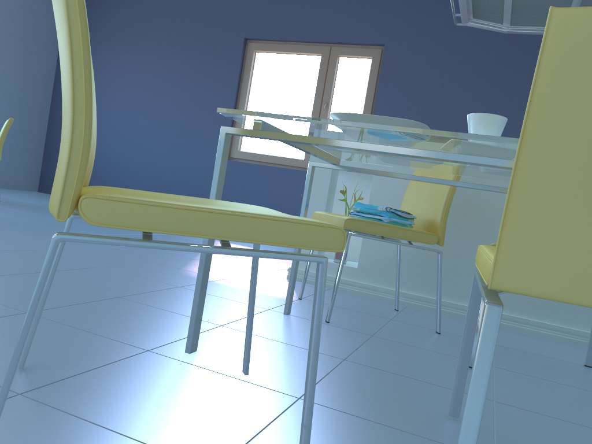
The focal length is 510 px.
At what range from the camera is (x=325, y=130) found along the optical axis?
3.87 ft

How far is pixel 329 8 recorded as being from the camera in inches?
195

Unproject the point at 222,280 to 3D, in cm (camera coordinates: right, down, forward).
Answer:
(-33, 26, 230)

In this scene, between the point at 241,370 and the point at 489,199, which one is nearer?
the point at 241,370

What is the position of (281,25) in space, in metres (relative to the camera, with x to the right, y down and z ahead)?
(-0.14, -1.97, 5.13)

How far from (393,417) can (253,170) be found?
14.1 feet

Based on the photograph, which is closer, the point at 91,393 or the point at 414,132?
the point at 91,393

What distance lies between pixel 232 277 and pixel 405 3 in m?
3.45

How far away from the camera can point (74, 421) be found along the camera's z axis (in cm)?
82

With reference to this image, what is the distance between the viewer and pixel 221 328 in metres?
1.52

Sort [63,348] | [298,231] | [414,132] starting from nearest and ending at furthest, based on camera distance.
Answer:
[298,231], [414,132], [63,348]

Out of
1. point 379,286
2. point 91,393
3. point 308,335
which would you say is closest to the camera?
point 91,393

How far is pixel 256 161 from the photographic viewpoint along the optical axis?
17.2ft

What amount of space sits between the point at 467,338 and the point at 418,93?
3.89m

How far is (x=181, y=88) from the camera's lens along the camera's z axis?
218 inches

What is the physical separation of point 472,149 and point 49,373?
97 cm

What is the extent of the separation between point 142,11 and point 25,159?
2.19 m

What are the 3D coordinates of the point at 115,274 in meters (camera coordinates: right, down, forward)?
(-0.72, 0.21, 2.04)

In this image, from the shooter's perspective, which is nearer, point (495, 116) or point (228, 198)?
point (495, 116)

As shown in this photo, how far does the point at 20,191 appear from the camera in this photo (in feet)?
19.0

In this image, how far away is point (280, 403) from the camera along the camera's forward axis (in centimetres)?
103

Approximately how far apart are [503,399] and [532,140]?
85 cm

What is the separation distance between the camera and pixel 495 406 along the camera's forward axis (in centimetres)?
123
